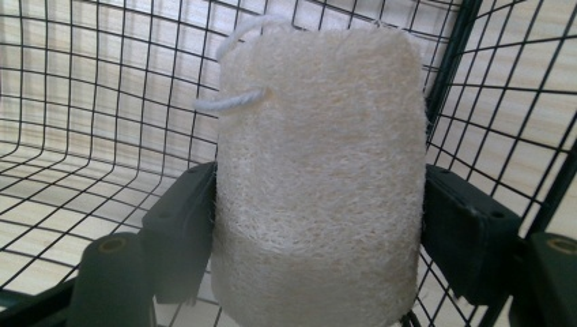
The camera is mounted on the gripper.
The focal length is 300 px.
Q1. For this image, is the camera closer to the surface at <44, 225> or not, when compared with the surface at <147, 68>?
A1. nope

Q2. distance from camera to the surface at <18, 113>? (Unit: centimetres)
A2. 15.8 centimeters

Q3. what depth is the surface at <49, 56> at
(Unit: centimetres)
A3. 14.9 centimeters

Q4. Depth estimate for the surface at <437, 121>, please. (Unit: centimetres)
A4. 13.6 centimeters

